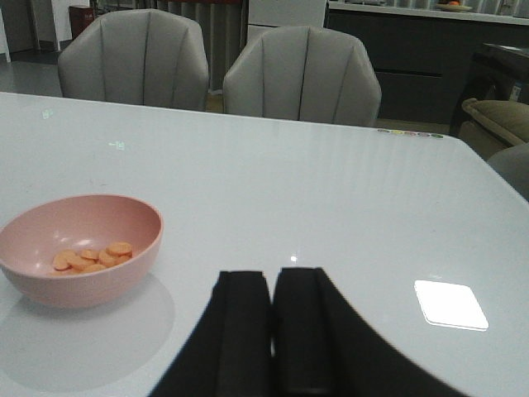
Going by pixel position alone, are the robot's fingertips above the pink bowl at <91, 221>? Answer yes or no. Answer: no
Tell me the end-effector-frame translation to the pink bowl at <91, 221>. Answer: left 7.0 in, down 4.1 in, forward 10.8 in
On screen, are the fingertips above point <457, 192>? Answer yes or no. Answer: no
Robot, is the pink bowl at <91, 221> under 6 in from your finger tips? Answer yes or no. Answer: no
